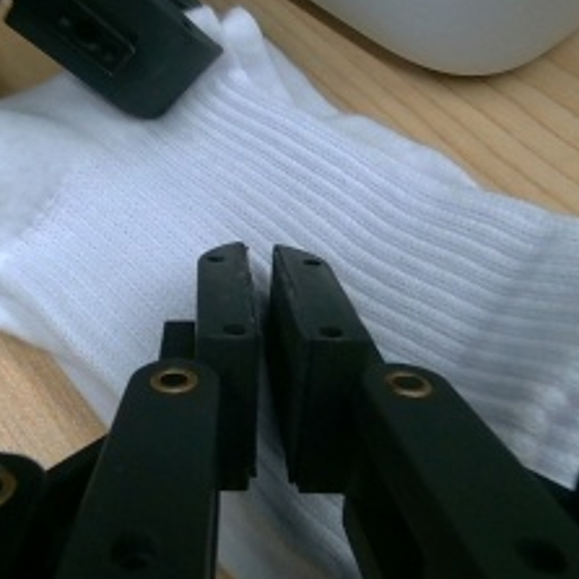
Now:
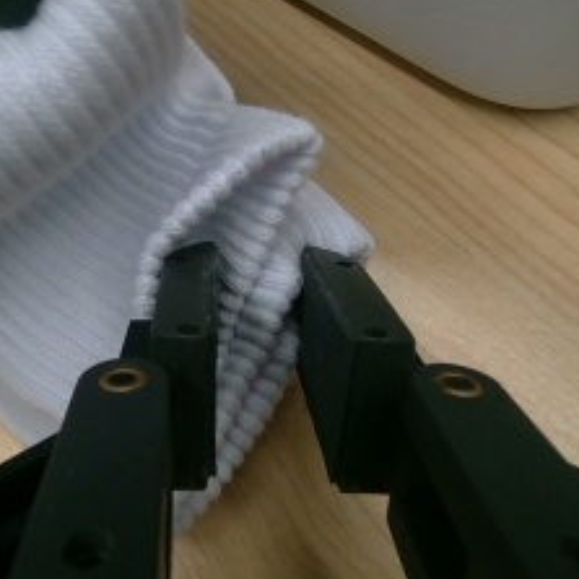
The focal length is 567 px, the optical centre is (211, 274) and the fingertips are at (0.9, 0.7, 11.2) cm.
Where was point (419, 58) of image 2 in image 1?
[358, 22]
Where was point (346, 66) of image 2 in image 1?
[293, 28]
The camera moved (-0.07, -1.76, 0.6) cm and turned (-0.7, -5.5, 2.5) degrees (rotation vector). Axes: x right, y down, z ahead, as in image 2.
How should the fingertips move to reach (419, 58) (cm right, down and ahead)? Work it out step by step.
Same point in image 1: (358, 22)
Lens distortion: small
With the camera's turn undone = (358, 22) rotated by (0.7, 5.5, -2.5) degrees = (407, -2)
Disparity in y = -2 - 58 = -60 px
Pixels from centre = -2 - 274 = -276 px
Depth = (focal length · move down - pixels from centre · move ahead) / disparity = (567 · (-1.76) - (-276) · 0.6) / (-60) = (-997.92 - (-165.6)) / (-60) = -832.32 / (-60) = 13.9 cm
Right of the camera = (x - centre x) · depth / focal length = (419 - 211) · 13.9 / 567 = 5.1 cm
Down from the camera = (y - centre y) · depth / focal length = (58 - 274) · 13.9 / 567 = -5.3 cm
From the fingertips = (right, down, depth) - fingertips = (5.1, -5.3, 13.9) - (0.9, 0.7, 11.2) = (4.2, -6.0, 2.7) cm
Would closing now pinch that exact spot? no
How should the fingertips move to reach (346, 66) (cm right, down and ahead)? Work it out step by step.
Same point in image 1: (293, 28)
Lens distortion: small
With the camera's turn undone = (293, 28) rotated by (0.7, 5.5, -2.5) degrees = (339, 11)
Disparity in y = 11 - 66 = -55 px
Pixels from centre = 11 - 274 = -263 px
Depth = (focal length · move down - pixels from centre · move ahead) / disparity = (567 · (-1.76) - (-263) · 0.6) / (-55) = (-997.92 - (-157.8)) / (-55) = -840.12 / (-55) = 15.3 cm
Right of the camera = (x - centre x) · depth / focal length = (346 - 211) · 15.3 / 567 = 3.6 cm
Down from the camera = (y - centre y) · depth / focal length = (66 - 274) · 15.3 / 567 = -5.6 cm
From the fingertips = (right, down, depth) - fingertips = (3.6, -5.6, 15.3) - (0.9, 0.7, 11.2) = (2.7, -6.3, 4.1) cm
Would closing now pinch that exact spot? no
